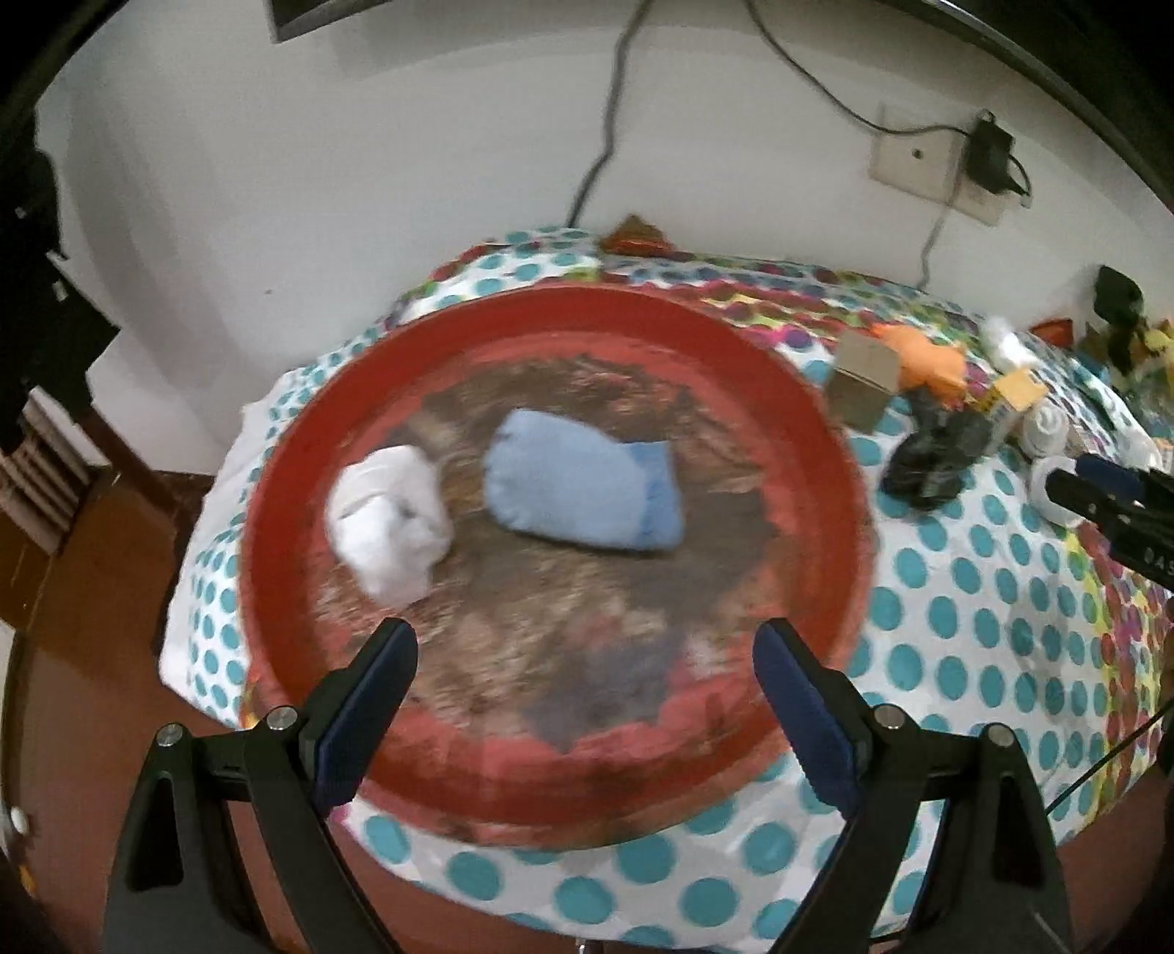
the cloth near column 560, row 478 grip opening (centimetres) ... 5
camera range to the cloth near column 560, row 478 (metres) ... 0.20
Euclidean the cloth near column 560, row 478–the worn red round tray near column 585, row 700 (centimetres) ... 10
